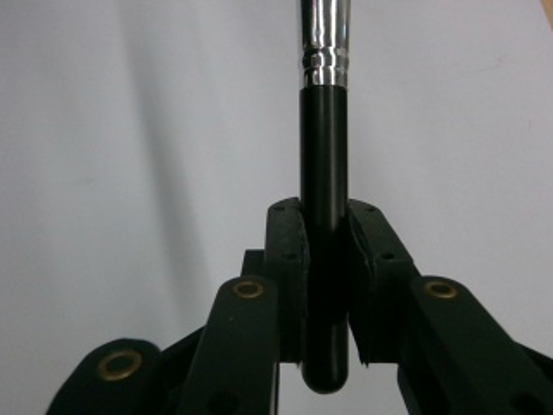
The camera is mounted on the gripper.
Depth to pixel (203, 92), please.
about 204 millimeters
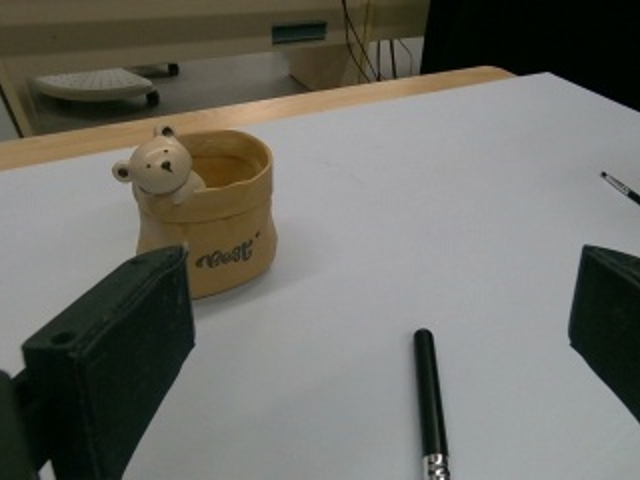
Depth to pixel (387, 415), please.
about 217 millimeters
